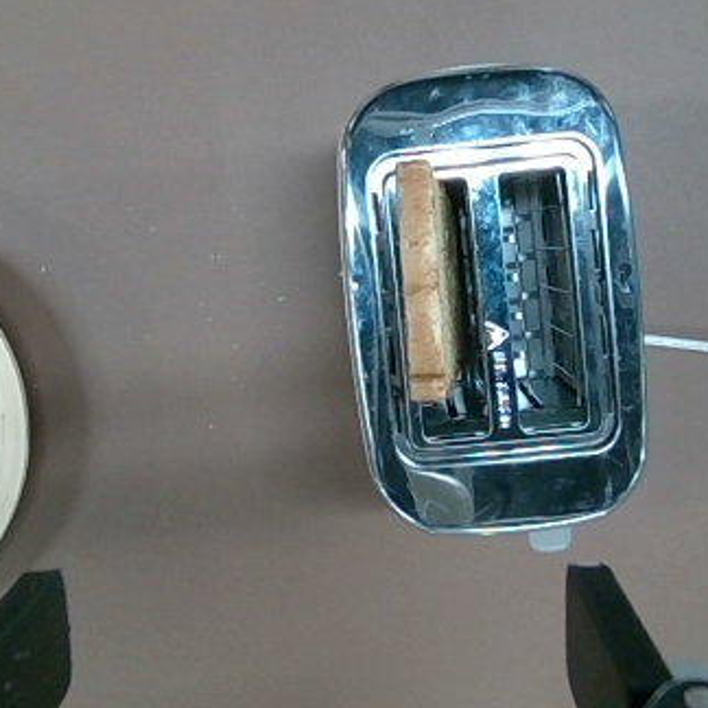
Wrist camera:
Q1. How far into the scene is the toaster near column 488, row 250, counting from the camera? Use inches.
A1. approx. 17.4 inches

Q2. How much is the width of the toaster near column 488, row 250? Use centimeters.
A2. approx. 15.3 centimeters

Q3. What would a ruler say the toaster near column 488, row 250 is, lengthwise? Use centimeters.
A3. approx. 24.6 centimeters

